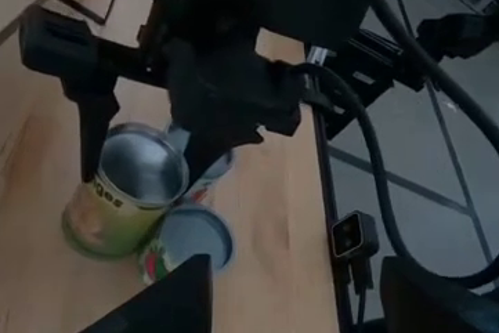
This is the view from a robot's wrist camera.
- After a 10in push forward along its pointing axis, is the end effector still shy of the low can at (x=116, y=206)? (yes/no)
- No
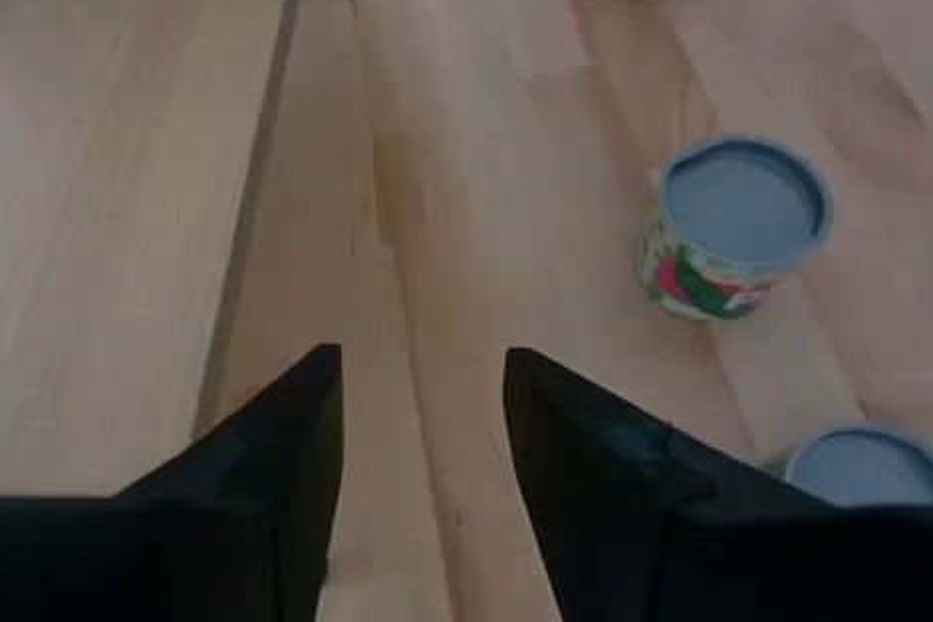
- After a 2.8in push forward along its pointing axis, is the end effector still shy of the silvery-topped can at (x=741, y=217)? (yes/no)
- Yes
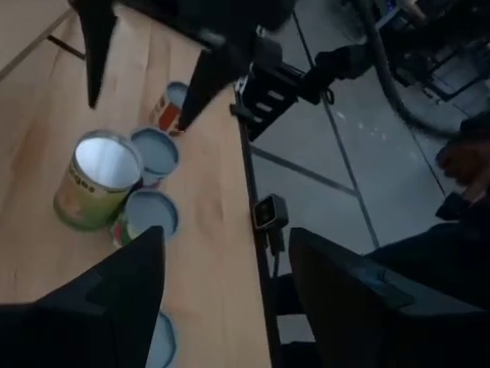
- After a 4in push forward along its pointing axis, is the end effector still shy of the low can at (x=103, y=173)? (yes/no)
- Yes
